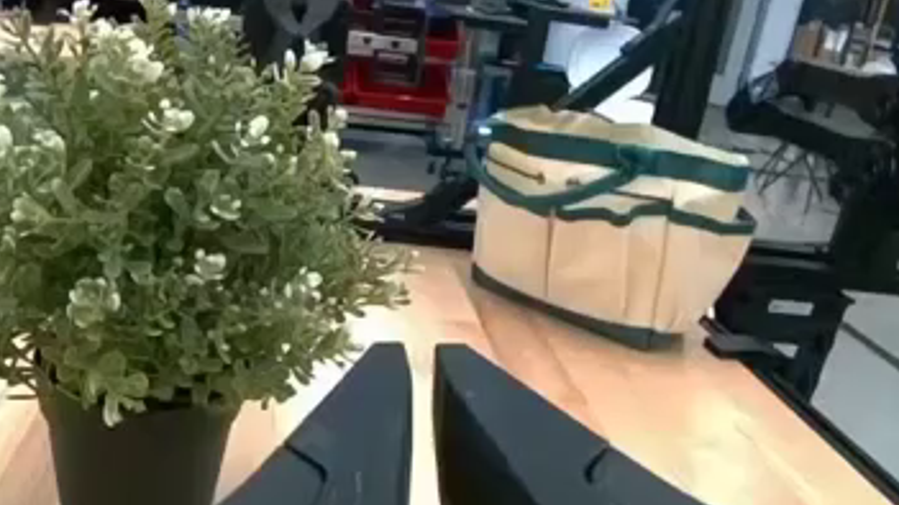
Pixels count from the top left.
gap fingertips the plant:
161 millimeters
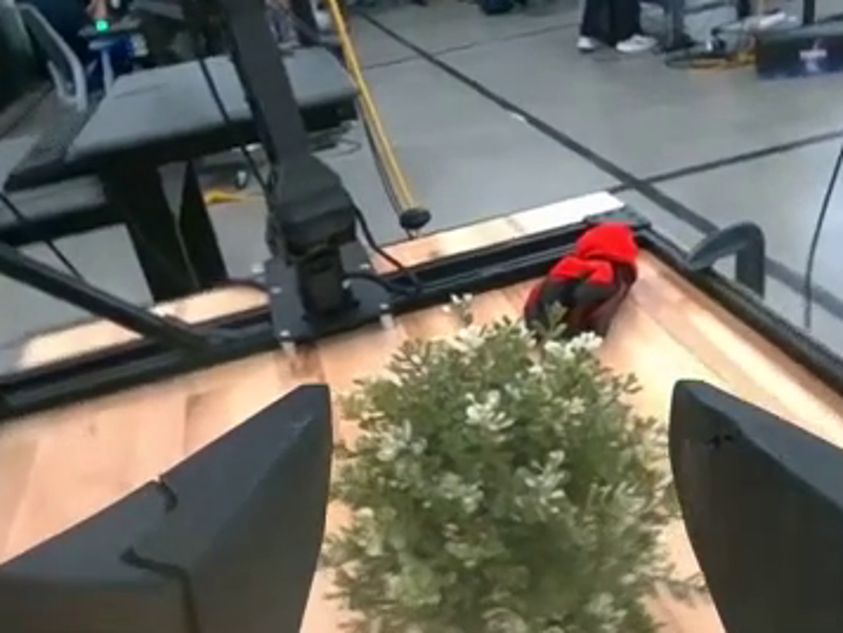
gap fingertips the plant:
240 millimeters
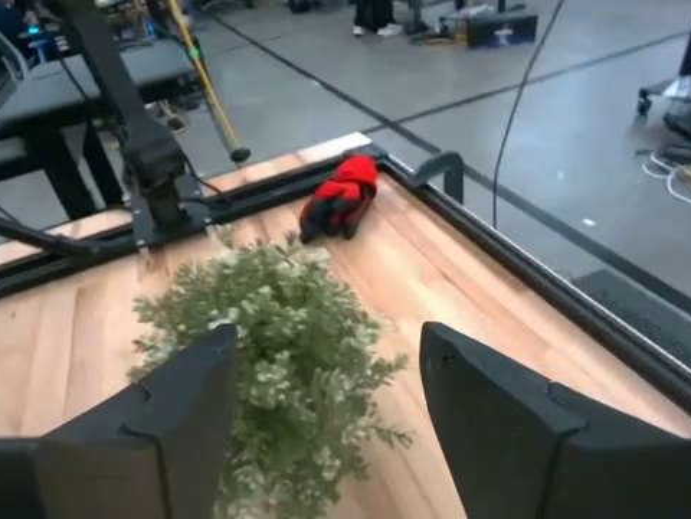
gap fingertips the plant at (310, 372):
168 millimeters
